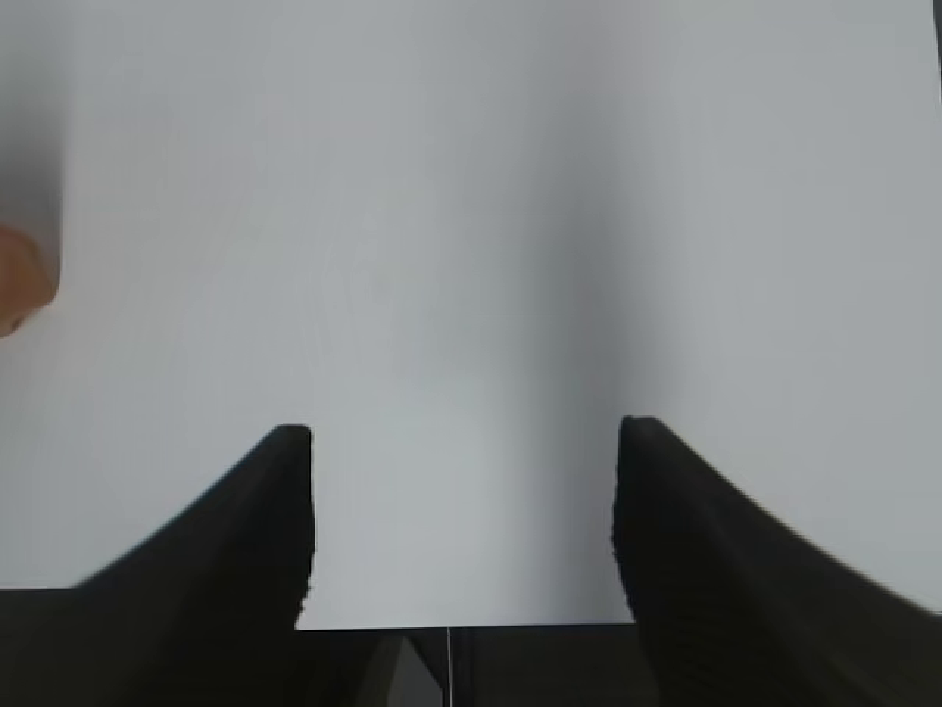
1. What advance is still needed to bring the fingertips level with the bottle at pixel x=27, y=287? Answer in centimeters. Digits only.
26
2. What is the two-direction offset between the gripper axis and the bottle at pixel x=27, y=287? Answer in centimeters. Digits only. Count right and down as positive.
-22, 6
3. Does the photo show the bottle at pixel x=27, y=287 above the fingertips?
yes
